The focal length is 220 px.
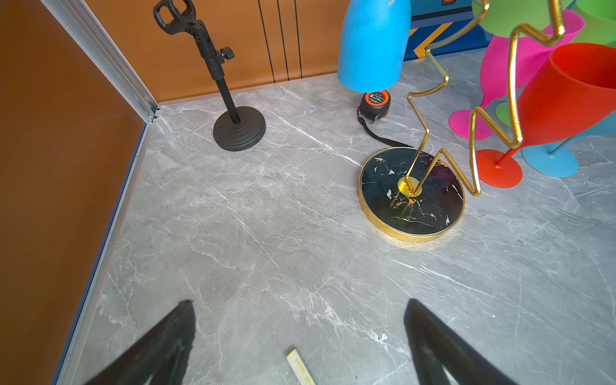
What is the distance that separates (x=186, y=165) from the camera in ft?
1.42

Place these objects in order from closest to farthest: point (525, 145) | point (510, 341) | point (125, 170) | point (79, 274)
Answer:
1. point (510, 341)
2. point (525, 145)
3. point (79, 274)
4. point (125, 170)

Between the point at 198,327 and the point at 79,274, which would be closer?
the point at 198,327

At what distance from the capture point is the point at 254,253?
33.1 cm

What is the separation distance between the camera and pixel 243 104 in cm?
50.8

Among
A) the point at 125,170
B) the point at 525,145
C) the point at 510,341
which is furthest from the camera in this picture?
the point at 125,170

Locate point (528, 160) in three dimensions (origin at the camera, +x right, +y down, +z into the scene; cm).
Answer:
(38.4, -4.5, 36.5)

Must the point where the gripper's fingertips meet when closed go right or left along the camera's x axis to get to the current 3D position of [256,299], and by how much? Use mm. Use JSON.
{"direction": "left", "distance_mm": 63}

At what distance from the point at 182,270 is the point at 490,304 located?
1.389ft

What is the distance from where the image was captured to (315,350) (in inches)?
10.41

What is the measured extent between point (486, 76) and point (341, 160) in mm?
251

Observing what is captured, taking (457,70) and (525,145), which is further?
(457,70)

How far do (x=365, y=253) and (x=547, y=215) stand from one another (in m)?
0.27

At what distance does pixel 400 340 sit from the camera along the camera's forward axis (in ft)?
0.86

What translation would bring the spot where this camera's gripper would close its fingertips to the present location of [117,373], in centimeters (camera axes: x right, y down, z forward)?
(-4.9, -0.5, -3.8)

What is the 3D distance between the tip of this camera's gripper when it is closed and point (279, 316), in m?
0.22

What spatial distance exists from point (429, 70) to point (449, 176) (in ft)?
1.00

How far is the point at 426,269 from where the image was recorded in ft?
0.98

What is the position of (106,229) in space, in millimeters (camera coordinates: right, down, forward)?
(-371, 73, 409)

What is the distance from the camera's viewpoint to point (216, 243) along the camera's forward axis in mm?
345

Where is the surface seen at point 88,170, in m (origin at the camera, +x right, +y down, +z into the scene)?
(-0.394, -0.032, 0.398)

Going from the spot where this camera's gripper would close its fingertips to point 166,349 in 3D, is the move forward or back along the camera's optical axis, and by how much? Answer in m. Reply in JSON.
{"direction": "back", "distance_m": 0.023}

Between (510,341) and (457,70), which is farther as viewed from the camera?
(457,70)

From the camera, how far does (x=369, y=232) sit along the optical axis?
0.33 metres

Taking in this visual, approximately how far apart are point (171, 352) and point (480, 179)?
1.471 ft

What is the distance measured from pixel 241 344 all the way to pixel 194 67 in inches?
21.72

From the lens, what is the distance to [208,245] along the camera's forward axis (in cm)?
34.4
